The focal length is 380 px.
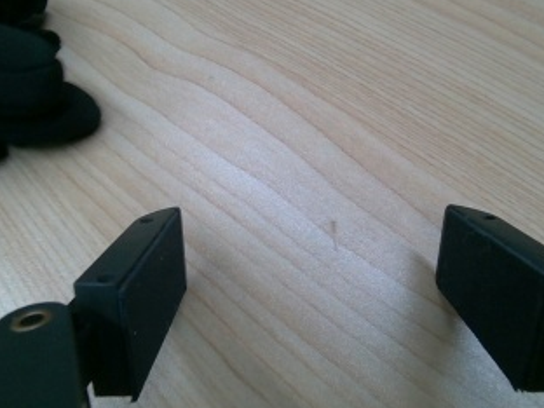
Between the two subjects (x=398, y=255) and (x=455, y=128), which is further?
(x=455, y=128)

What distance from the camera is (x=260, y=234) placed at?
11.3cm

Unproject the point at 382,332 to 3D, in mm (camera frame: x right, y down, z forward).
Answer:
(29, 33, 98)

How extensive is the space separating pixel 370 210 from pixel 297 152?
0.031 meters

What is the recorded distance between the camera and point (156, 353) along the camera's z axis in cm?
7.3

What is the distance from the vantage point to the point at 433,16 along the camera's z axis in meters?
0.163

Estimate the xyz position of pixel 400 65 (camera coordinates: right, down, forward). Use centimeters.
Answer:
(5.1, -5.5, 14.8)

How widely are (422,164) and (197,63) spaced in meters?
0.093

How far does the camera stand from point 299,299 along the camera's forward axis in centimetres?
10.3

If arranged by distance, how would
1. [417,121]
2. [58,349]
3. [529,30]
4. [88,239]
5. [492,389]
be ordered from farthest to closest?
[529,30] > [417,121] > [88,239] > [492,389] > [58,349]

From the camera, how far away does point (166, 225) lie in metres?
0.081

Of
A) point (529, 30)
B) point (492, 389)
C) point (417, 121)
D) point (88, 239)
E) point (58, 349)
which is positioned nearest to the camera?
point (58, 349)

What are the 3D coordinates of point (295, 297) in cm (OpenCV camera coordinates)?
(0.6, 2.5, 10.3)

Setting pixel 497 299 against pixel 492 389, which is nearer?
pixel 497 299

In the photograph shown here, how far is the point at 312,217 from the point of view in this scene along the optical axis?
0.115 metres

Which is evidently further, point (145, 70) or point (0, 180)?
point (145, 70)

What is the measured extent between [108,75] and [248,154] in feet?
0.219

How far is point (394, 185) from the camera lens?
12.1 cm

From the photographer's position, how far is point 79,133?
128 millimetres

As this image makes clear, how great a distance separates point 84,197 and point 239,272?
5.6cm

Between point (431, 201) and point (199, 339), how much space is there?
8.0cm

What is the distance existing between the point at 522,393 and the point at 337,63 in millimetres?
122

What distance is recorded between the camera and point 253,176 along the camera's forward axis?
0.123 meters
